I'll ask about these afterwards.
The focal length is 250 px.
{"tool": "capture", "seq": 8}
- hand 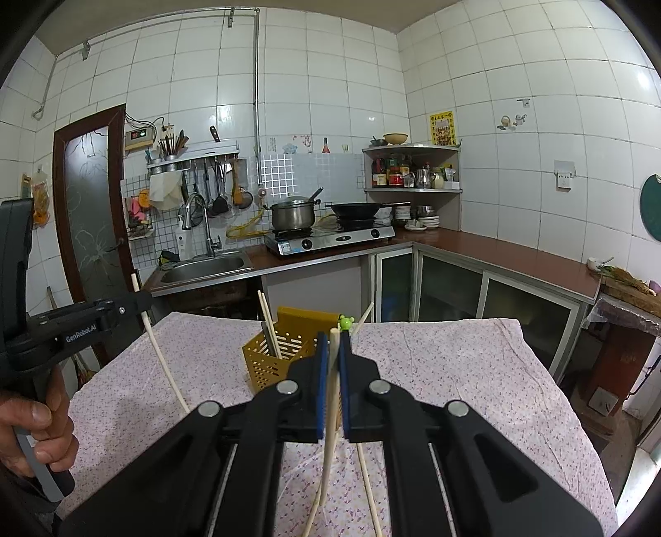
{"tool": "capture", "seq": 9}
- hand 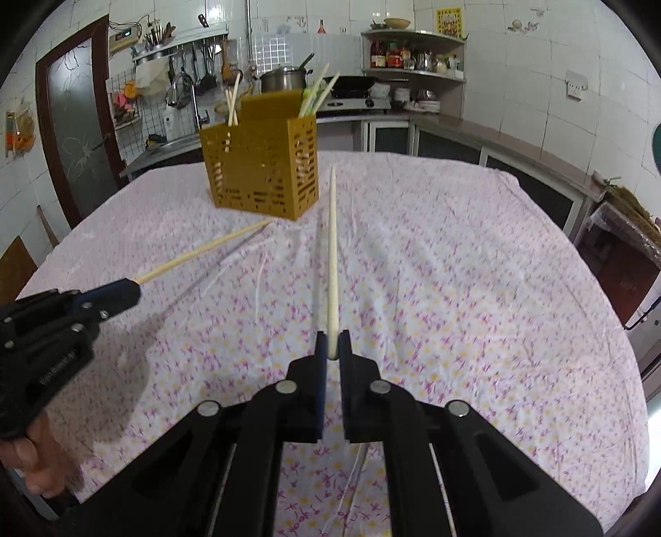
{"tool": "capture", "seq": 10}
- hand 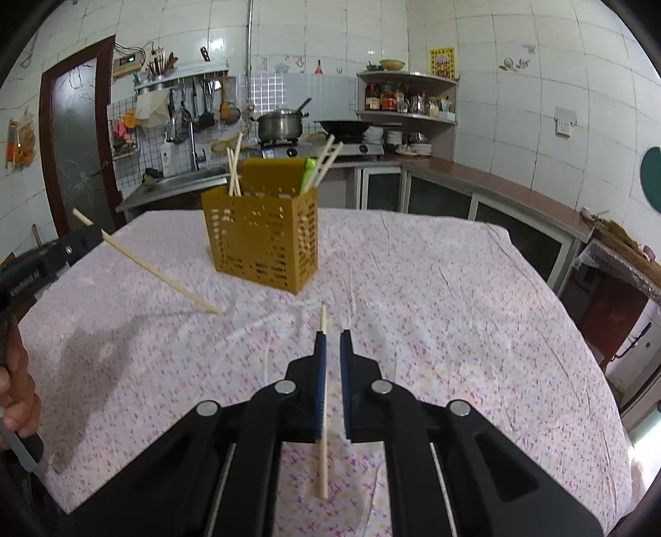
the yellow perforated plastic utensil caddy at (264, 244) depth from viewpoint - 314 mm.
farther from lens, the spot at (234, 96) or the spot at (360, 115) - The spot at (360, 115).
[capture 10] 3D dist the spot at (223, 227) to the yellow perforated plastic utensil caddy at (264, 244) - 70 mm.
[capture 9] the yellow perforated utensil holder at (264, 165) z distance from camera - 287 mm.
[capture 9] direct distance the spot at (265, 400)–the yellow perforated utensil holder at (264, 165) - 283 mm.
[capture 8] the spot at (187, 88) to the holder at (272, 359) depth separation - 798 mm.
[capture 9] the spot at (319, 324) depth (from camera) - 198 mm.
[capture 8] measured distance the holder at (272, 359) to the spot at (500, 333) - 542 mm.
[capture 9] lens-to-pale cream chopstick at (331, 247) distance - 186 mm.
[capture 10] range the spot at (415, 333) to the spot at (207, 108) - 1544 mm.
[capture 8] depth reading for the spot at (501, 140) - 1237 mm.
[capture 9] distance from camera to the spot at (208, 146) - 294 mm.
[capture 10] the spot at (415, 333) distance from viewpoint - 272 mm.
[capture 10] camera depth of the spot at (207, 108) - 1116 mm.
